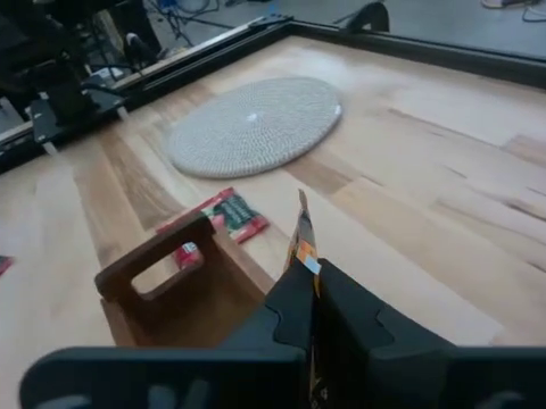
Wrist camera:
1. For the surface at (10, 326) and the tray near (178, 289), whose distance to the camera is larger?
the surface at (10, 326)
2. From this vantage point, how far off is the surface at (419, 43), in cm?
42.3 centimeters
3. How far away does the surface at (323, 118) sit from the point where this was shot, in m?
0.368 meters
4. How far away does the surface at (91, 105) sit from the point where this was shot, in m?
0.521 meters
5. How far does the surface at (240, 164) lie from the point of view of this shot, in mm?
346 millimeters
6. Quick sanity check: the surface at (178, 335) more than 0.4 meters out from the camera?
no
